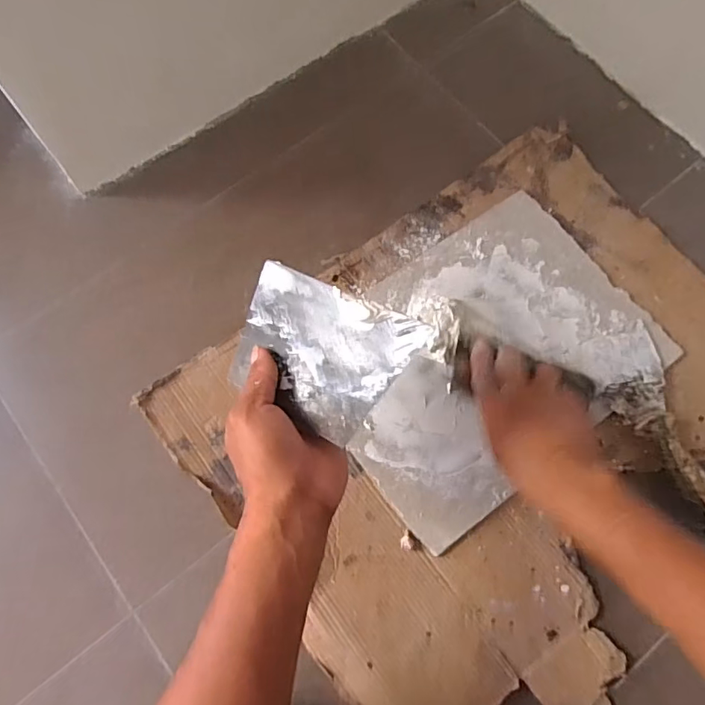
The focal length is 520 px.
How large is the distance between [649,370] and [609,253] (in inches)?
5.32

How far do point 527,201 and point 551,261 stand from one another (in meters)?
0.077

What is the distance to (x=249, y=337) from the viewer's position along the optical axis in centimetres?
39.7

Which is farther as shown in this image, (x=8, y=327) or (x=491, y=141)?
(x=491, y=141)

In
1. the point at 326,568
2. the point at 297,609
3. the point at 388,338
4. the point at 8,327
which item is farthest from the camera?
the point at 8,327

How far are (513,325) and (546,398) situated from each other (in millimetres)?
138

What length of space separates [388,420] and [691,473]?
0.893 ft

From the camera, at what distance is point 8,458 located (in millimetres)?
479

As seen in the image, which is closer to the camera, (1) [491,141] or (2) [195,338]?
(2) [195,338]

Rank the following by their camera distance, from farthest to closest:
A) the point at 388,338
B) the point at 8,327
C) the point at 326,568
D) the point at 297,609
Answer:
the point at 8,327
the point at 326,568
the point at 388,338
the point at 297,609

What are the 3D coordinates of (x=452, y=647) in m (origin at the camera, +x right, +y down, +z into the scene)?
(0.085, 0.252, 0.453)

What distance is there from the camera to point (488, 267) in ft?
1.840

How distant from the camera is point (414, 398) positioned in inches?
20.12

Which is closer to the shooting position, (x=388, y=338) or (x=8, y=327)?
(x=388, y=338)

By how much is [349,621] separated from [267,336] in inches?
10.06

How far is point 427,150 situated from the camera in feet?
1.979

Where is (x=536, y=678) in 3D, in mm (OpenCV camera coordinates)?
(155, 276, 453)

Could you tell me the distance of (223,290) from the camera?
54.6 centimetres

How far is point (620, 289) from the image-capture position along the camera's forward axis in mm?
562

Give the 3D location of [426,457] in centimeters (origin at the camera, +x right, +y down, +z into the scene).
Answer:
(6.9, 9.9, 49.6)

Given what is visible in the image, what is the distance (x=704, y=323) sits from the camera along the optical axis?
1.829 feet

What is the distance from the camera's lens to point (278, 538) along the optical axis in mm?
307

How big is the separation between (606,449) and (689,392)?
0.110 m
